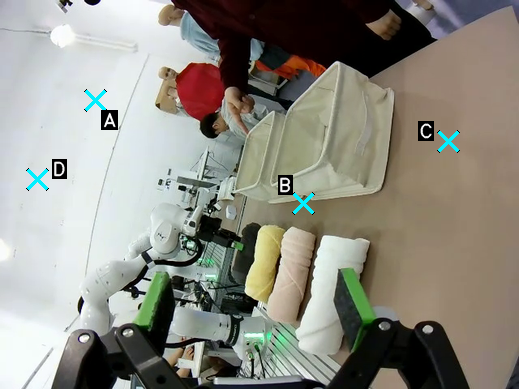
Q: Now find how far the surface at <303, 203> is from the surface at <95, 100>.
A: About 17.1 feet
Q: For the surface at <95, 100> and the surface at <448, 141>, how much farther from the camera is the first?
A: About 13.8 feet
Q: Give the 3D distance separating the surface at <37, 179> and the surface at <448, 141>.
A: About 18.8 feet
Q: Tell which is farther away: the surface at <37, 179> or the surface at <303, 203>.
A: The surface at <37, 179>
